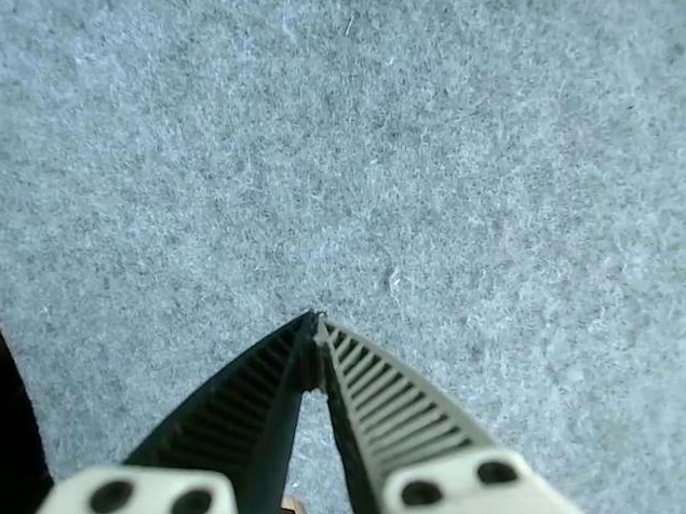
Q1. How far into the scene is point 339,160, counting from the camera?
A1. 17.4 centimetres

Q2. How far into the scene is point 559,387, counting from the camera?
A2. 19.8 centimetres

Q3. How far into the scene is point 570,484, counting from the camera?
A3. 20.9 centimetres

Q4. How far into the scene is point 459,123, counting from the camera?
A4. 17.3 centimetres

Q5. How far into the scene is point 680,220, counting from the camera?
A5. 18.4 centimetres

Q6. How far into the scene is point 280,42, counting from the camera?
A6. 16.4 centimetres

